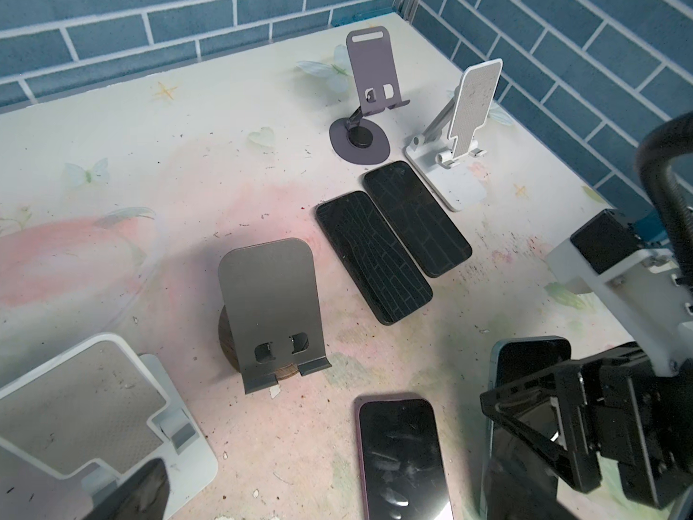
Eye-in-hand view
1. How far apart are the fingertips and the purple stand at (372,80)?
37.3cm
2. How far is the white stand at (469,116) beyond where the jaws currently end, along the gripper axis?
35.1cm
3. The white stand at (469,116): lateral and vertical shift needed to align the TCP?
16.9cm right and 7.7cm up
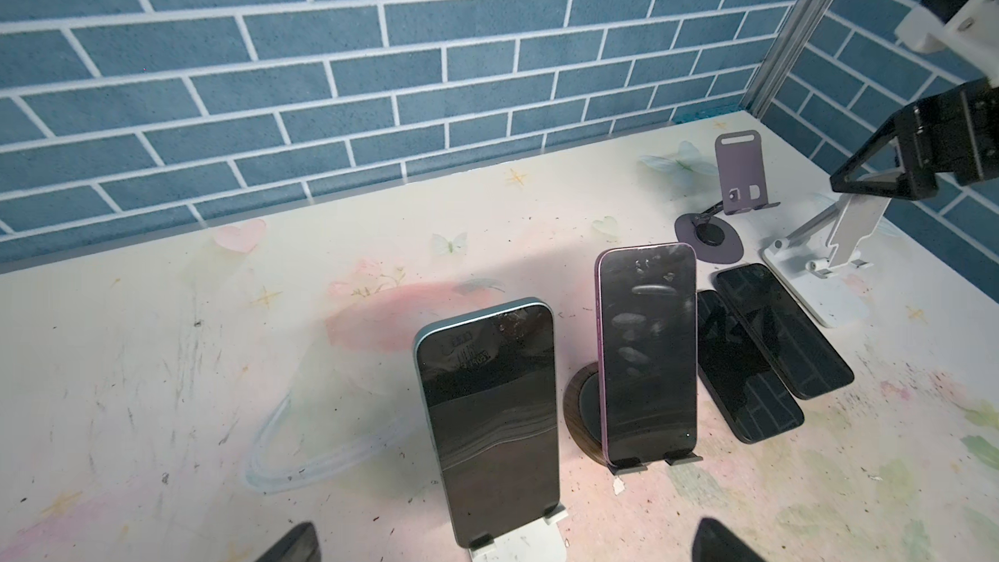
4. How far apart are the fingertips and the dark round stand at (582,410)?
23.7cm
5. How far is the white stand at (518,560) beyond where the jaws currently end, along the gripper axis?
9.9cm
6. The white stand at (518,560): lateral and vertical shift needed to align the TCP?
0.9cm right and 17.6cm down
